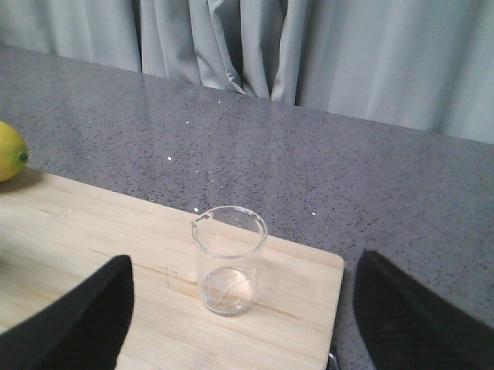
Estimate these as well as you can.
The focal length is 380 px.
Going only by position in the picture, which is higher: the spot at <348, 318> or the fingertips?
the fingertips
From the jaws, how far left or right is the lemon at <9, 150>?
21.2 cm to the left
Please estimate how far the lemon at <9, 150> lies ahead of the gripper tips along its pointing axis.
23.1 cm
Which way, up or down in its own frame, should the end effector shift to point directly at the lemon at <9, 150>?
down
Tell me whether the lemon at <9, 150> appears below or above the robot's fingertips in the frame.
above
